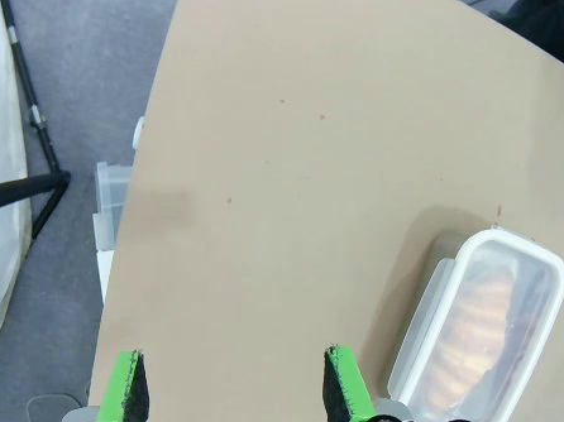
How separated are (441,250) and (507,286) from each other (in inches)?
3.44

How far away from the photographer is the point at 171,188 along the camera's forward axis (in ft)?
1.124

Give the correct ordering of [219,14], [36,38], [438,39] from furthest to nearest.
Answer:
[36,38]
[438,39]
[219,14]

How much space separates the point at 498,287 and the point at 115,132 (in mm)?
1199

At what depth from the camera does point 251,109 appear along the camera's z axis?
1.147ft

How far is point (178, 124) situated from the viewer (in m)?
0.339

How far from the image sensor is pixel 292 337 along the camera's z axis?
0.375 meters

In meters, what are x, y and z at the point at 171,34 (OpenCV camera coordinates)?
(-0.084, -0.139, 0.333)

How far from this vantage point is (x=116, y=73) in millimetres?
1305

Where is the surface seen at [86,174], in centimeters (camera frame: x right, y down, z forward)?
(-59.1, -11.8, 130.7)

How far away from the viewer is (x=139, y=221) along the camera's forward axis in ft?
1.115

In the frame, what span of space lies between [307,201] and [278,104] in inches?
3.16

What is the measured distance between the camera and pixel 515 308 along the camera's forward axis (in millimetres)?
396

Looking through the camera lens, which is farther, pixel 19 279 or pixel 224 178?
pixel 19 279

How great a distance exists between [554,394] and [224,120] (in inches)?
18.95

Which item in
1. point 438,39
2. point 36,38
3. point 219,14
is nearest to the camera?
point 219,14

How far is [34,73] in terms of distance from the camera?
125.5 centimetres

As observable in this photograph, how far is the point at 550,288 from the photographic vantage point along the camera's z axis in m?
0.320

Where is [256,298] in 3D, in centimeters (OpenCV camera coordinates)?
(-2.1, 7.1, 36.5)

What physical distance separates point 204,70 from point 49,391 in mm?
1409

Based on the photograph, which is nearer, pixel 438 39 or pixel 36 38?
pixel 438 39

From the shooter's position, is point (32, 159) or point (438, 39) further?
point (32, 159)

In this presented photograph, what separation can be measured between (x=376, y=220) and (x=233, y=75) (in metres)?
0.165
